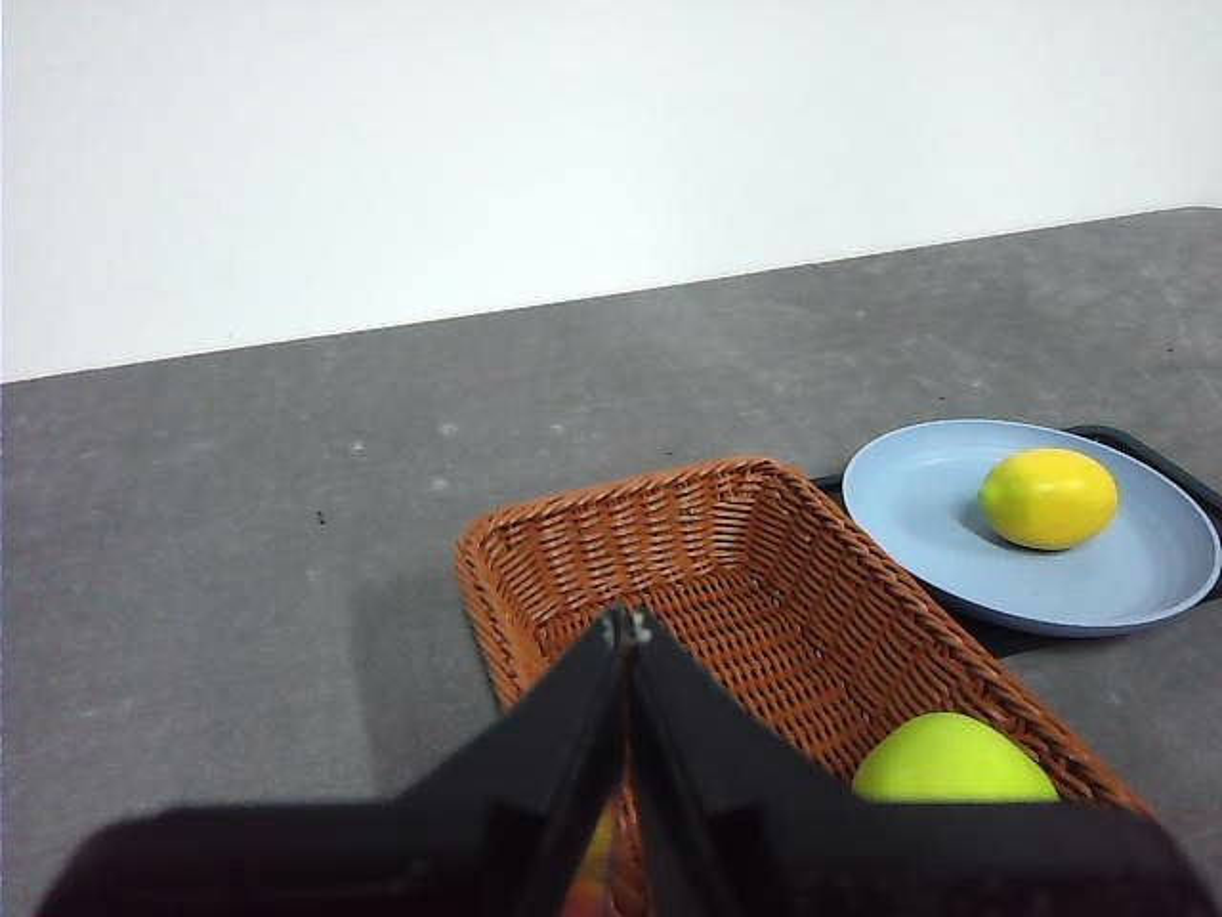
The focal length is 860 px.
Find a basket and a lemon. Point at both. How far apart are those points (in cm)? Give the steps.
Basket: at (736, 574), depth ≈ 49.1 cm
Lemon: at (1047, 497), depth ≈ 48.1 cm
Gap across the image ≈ 17.6 cm
Depth gap = 49.1 − 48.1 = 1.0 cm
Total distance = √(gap across the image² + depth gap²) = √(17.6² + 1.0²) = 17.6 cm
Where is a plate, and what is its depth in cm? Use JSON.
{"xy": [917, 501], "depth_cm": 55.2}
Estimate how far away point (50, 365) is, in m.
0.724
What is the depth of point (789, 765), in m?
0.084
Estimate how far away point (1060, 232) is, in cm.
97.5
